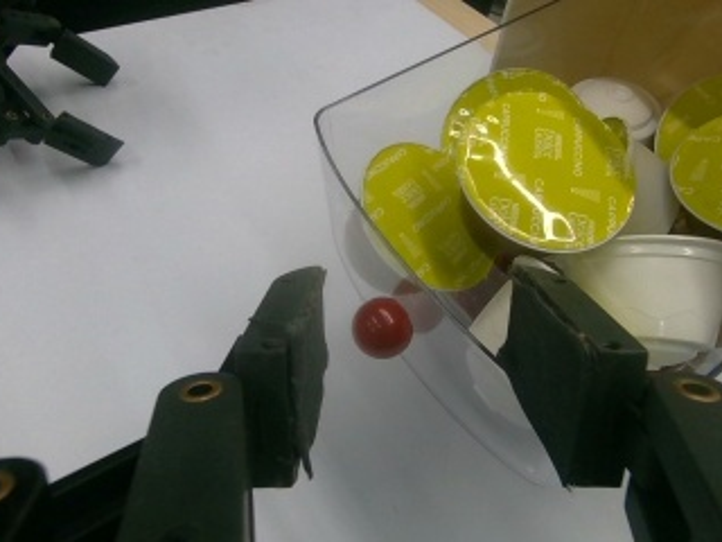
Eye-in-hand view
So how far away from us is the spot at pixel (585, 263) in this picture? 4.9 in
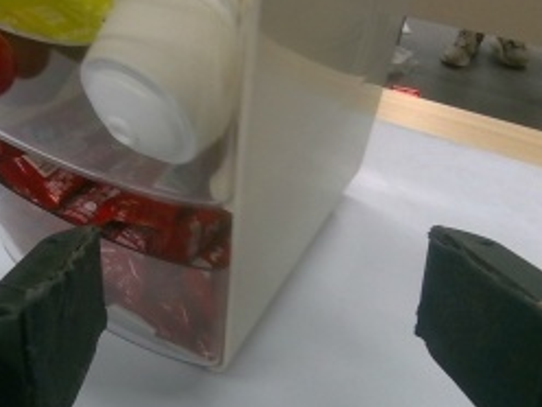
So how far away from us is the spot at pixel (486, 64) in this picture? 91.0 in
